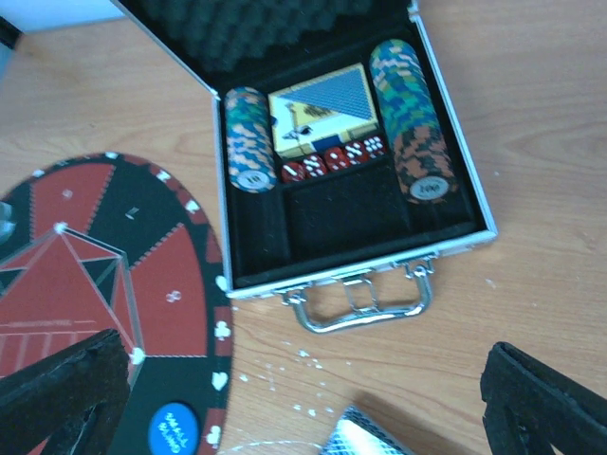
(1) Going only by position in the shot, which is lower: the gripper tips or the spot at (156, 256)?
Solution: The gripper tips are lower in the shot.
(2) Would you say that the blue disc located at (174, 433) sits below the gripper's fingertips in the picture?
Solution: Yes.
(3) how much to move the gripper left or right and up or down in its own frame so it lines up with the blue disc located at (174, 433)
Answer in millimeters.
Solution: It's 112 millimeters left and 225 millimeters down.
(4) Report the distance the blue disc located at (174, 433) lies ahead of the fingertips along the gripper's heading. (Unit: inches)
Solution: Approx. 4.8 inches.
